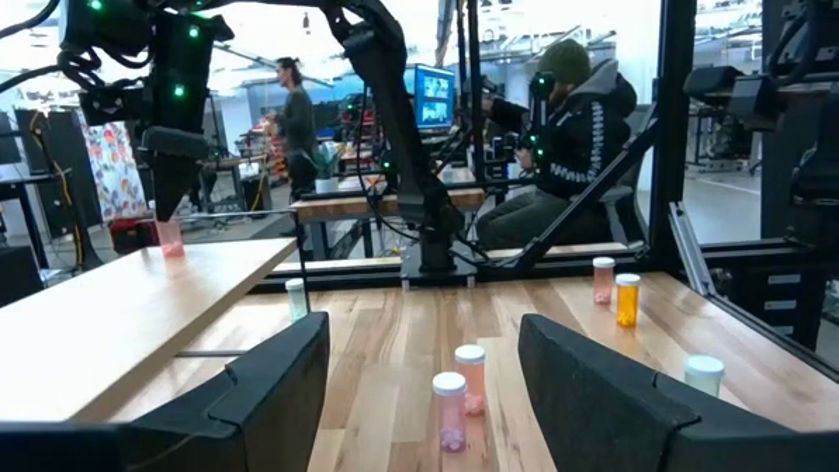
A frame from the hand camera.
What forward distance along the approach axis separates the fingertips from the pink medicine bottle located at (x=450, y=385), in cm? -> 20.6
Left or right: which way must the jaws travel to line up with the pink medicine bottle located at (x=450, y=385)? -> right
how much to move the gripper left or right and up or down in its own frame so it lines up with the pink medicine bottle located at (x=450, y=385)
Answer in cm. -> right by 3.5 and down by 16.2
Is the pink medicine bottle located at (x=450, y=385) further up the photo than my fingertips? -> no
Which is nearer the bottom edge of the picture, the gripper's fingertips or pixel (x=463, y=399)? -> pixel (x=463, y=399)
